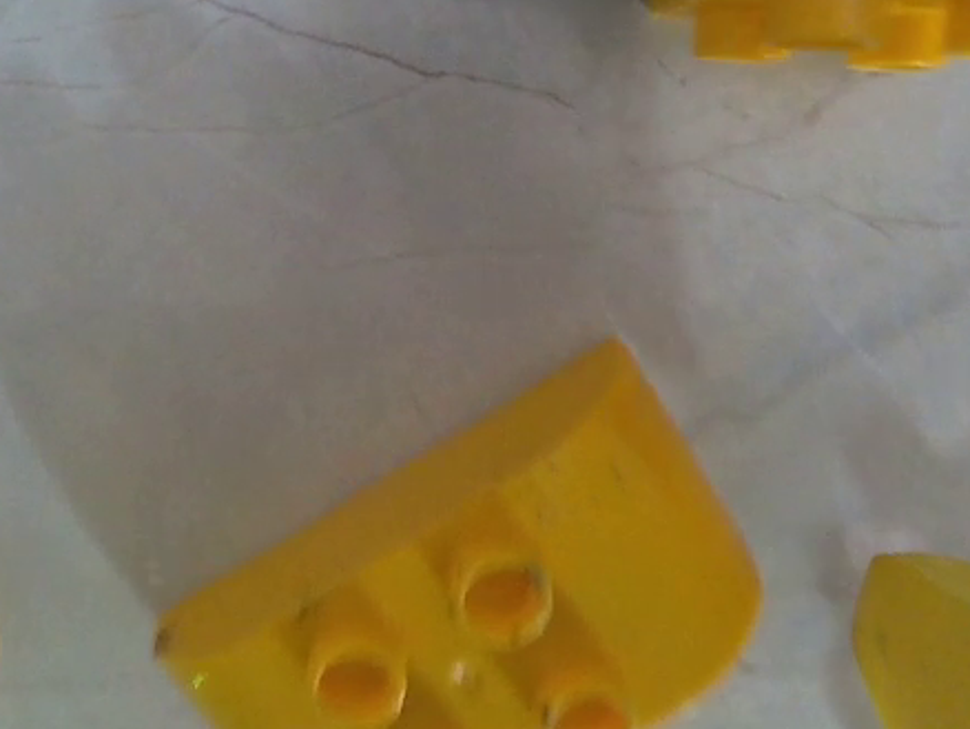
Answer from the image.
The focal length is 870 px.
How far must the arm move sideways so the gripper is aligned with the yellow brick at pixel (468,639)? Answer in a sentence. Laterally, the yellow brick at pixel (468,639) lies away from the gripper tips by 0.4 centimeters right.
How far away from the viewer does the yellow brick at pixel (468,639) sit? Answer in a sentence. The depth at the yellow brick at pixel (468,639) is 8.4 centimeters.
